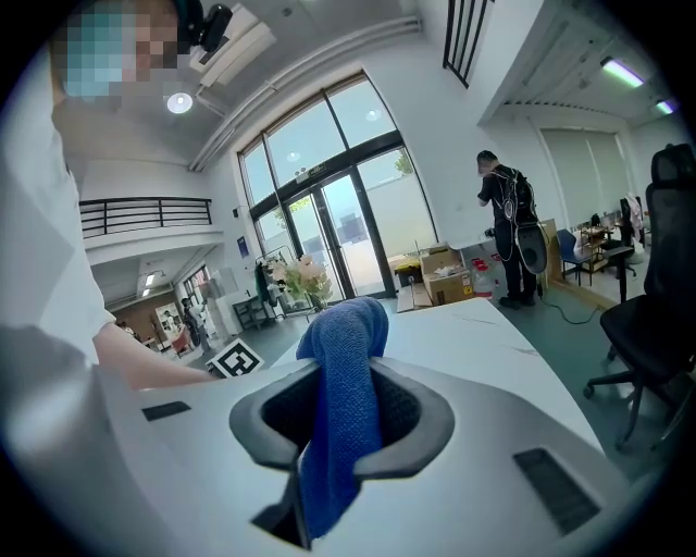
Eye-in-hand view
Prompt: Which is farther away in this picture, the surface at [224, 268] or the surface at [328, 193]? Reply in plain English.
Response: Between the surface at [224, 268] and the surface at [328, 193], the object deeper in the scene is the surface at [224, 268].

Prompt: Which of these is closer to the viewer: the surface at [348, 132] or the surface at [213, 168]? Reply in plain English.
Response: Of the surface at [348, 132] and the surface at [213, 168], the one in front from the camera's view is the surface at [348, 132].

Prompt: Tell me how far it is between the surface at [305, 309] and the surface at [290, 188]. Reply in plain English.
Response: A straight line from the surface at [305, 309] to the surface at [290, 188] would be 8.5 feet long.

